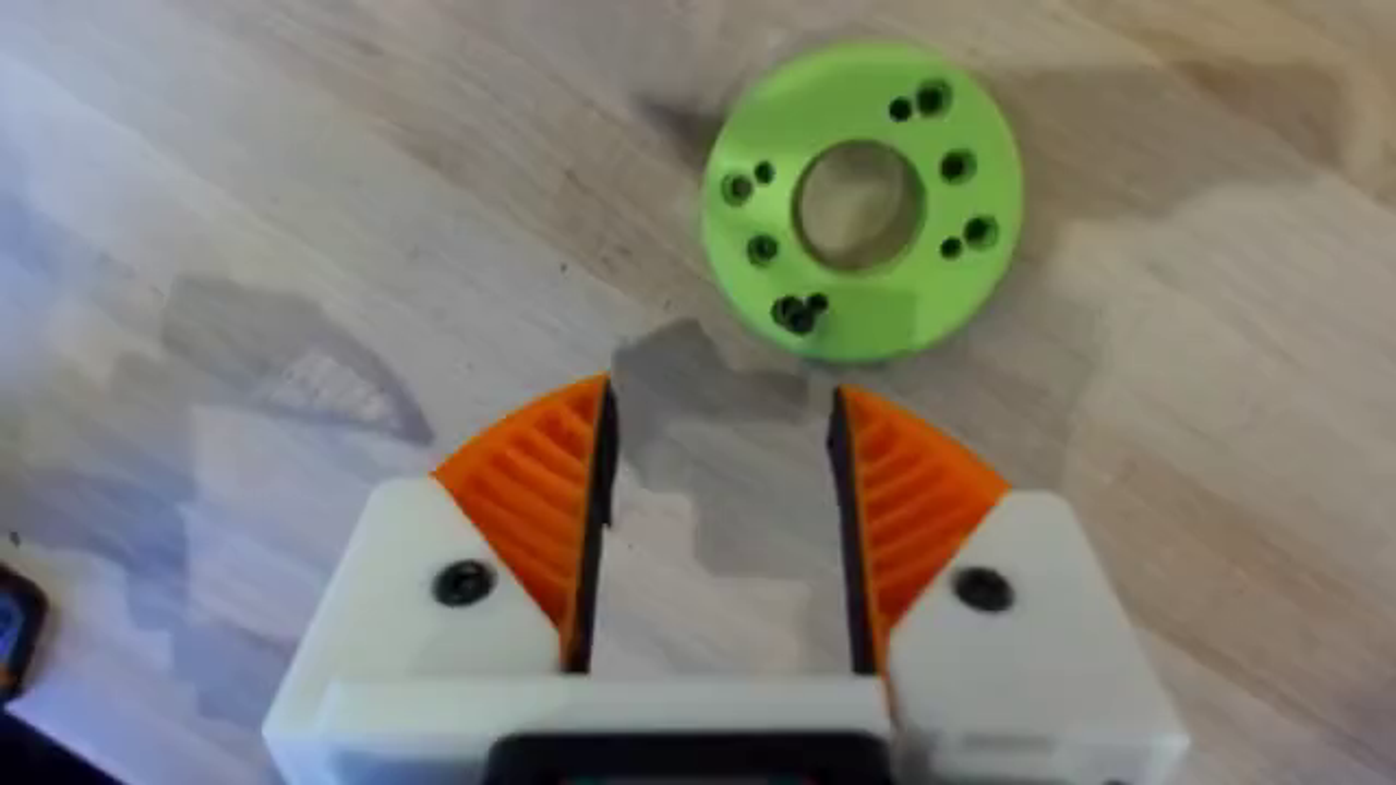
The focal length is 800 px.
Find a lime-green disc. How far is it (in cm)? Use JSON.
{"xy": [875, 94], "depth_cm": 22.0}
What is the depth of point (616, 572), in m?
0.28
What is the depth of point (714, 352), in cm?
26.2
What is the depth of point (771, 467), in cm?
26.8
